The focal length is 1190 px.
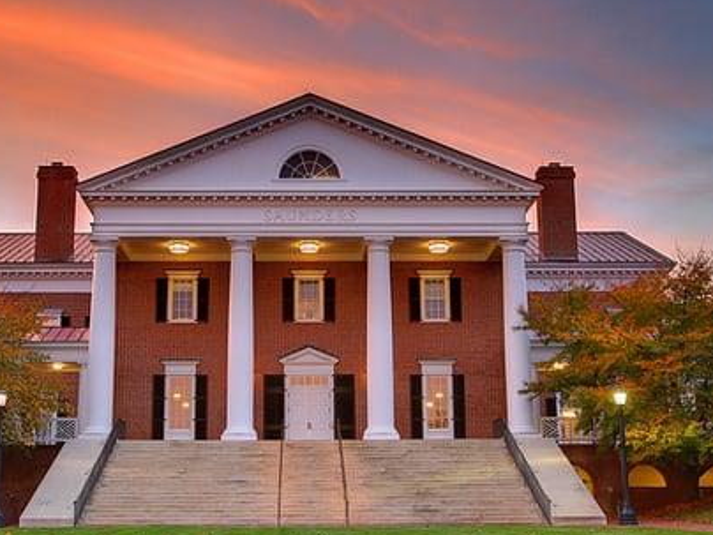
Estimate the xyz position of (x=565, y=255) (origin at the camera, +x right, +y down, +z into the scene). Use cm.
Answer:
(903, -54, 5187)

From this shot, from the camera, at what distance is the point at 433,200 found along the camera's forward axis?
1638 inches

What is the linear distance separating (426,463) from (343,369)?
903 cm

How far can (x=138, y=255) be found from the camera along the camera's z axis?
44488 millimetres

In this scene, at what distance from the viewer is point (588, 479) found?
3938cm

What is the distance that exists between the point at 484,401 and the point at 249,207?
1155 centimetres

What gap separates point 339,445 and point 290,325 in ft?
27.1

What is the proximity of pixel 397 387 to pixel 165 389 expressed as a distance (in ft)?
28.5

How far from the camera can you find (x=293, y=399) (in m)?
44.4

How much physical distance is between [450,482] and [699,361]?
314 inches

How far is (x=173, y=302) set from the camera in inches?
1770

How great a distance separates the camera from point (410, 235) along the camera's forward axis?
41.5m

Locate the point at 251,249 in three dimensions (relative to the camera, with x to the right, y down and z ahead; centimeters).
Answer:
(-364, -61, 4123)

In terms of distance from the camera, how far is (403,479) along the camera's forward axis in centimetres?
3461

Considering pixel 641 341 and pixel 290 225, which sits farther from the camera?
pixel 290 225

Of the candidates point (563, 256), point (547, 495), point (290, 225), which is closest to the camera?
point (547, 495)

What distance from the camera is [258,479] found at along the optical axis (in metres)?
34.4

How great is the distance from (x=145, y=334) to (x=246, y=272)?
607 cm

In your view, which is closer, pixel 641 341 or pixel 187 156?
pixel 641 341

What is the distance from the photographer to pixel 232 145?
41.4 metres

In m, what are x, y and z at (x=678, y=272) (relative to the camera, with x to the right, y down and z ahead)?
(9.70, 0.15, 36.33)

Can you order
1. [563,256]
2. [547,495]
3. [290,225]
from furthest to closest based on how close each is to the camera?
1. [563,256]
2. [290,225]
3. [547,495]

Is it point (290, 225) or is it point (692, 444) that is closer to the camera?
point (692, 444)
